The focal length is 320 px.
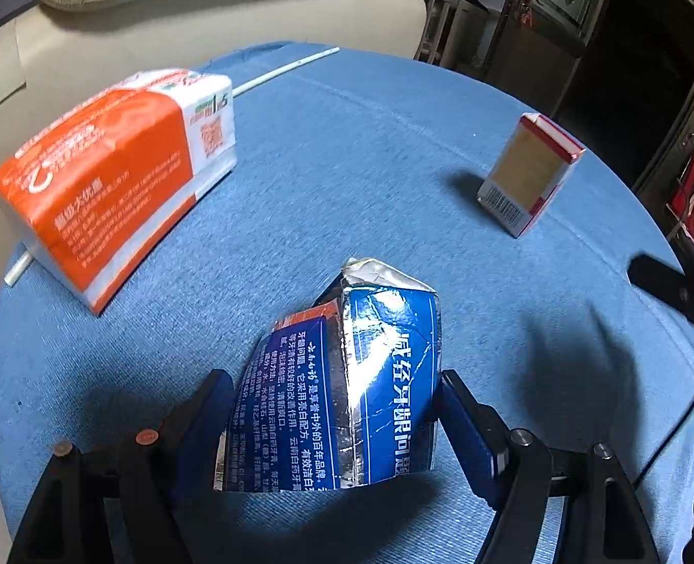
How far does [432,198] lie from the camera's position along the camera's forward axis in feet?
0.69

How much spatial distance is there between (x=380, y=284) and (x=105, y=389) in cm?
12.4

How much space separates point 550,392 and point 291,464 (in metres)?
0.14

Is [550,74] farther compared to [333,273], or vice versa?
[550,74]

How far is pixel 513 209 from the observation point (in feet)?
0.61

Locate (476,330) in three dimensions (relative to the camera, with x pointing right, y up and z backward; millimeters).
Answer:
(68, -25, -154)

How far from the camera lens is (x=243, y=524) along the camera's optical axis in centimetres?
8.6

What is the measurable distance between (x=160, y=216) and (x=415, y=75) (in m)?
0.45

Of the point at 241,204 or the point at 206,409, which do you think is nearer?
the point at 206,409

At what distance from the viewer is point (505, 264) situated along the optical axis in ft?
0.61

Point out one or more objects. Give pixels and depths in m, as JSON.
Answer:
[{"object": "blue tablecloth", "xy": [332, 155], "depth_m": 0.221}]

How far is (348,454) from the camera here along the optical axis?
8.0 centimetres

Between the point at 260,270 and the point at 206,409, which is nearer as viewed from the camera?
the point at 206,409

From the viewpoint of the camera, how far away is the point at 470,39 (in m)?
1.38

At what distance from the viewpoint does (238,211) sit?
0.563 feet

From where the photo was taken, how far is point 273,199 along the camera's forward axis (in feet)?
0.60

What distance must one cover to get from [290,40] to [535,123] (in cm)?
47.8

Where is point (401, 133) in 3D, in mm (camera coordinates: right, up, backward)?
(51, 135, -264)
